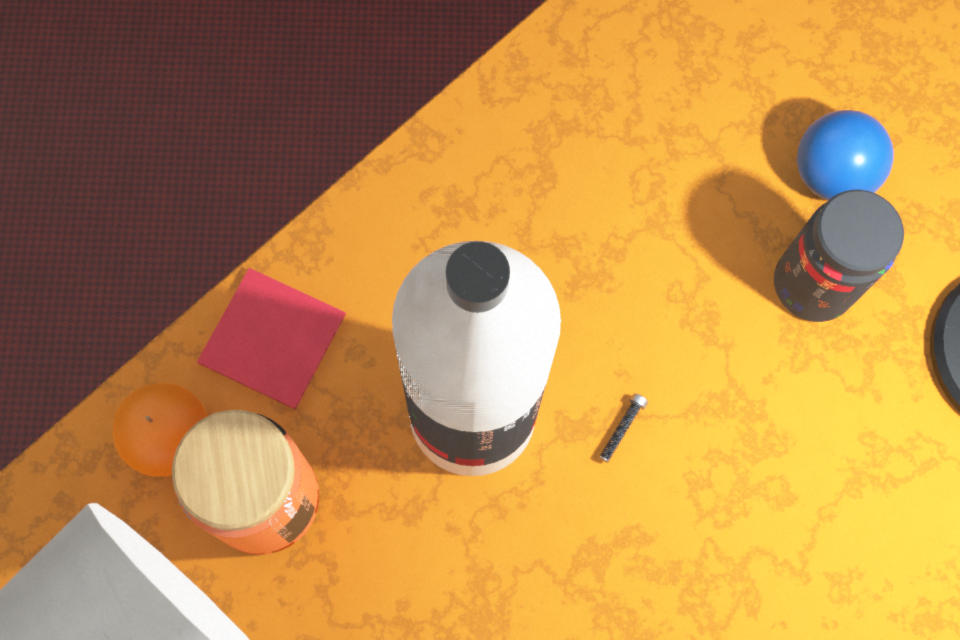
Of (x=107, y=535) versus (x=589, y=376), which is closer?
(x=107, y=535)

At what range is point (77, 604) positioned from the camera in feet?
1.099

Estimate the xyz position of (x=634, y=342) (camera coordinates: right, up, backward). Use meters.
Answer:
(0.110, -0.016, -0.891)

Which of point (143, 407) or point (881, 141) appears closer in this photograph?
point (143, 407)

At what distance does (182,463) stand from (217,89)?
1.327 m

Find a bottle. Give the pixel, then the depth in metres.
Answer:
(474, 353), 0.613 metres

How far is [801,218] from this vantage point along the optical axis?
920 millimetres

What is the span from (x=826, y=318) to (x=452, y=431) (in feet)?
1.029

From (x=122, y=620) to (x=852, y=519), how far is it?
63.5 centimetres

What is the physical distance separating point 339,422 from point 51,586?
53.1cm

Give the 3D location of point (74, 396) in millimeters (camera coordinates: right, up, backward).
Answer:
(-591, -112, -1820)

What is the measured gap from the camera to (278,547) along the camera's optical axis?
32.46 inches

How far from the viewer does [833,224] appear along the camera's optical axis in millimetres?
796

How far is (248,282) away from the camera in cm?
89.4

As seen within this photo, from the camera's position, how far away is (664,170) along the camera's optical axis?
929 millimetres

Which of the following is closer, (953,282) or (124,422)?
(124,422)

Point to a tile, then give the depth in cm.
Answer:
(271, 338), 88.3 cm

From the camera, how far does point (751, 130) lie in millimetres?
939

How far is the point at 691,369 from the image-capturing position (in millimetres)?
886
